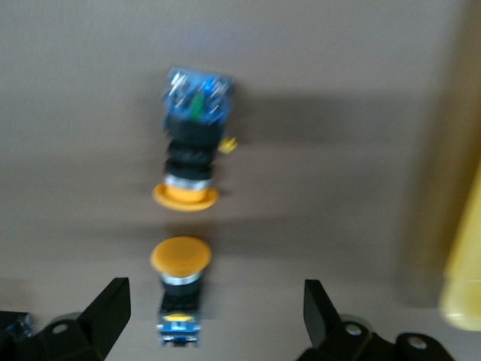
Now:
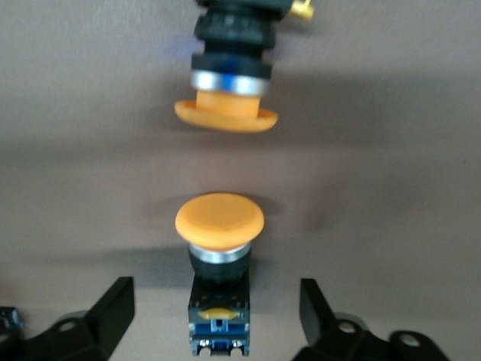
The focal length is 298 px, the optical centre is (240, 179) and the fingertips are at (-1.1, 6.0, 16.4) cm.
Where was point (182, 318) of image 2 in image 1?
[154, 321]
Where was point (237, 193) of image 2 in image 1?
[193, 235]
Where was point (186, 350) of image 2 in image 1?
[157, 345]
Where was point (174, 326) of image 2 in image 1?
[148, 326]
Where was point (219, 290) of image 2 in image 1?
[179, 302]
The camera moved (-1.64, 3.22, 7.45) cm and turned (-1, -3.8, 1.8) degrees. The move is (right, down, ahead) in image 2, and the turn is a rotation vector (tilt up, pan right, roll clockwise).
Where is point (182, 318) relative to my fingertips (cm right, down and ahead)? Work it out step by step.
Match in image 1: (154, 321)
Lens distortion: small
With the camera's turn undone = (154, 321) rotated by (1, 3.8, -1.8) degrees = (180, 315)
Parallax in y = 315 − 318 = -3 px, too small to triangulate
Depth ≈ 18.1 cm
Right of the camera ≈ -3.5 cm
Down from the camera ≈ 8.6 cm
From the fingertips = (right, down, depth) − fingertips = (-3.5, 8.6, 18.1) − (-1.1, 6.0, 16.4) = (-2.4, 2.6, 1.7) cm
Between the fingers? no
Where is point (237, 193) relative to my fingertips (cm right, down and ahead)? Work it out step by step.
Match in image 1: (193, 235)
Lens distortion: small
With the camera's turn undone = (193, 235) rotated by (1, 3.8, -1.8) degrees = (215, 230)
Parallax in y = 230 − 193 = 37 px
Pixels from centre = 230 − 179 = 51 px
Depth = (focal length × move down − pixels from centre × move ahead) ÷ parallax = (298 × 3.22 − 51 × 7.45) ÷ 37 = (959.56 − 379.95) ÷ 37 = 579.61 ÷ 37 = 15.7 cm
Right of the camera = (x − centre x) × depth ÷ focal length = (237 − 240) × 15.7 ÷ 298 = -0.2 cm
Down from the camera = (y − centre y) × depth ÷ focal length = (193 − 179) × 15.7 ÷ 298 = 0.7 cm
From the fingertips = (right, down, depth) − fingertips = (-0.2, 0.7, 15.7) − (-1.1, 6.0, 16.4) = (0.9, -5.3, -0.7) cm
Between the fingers? no
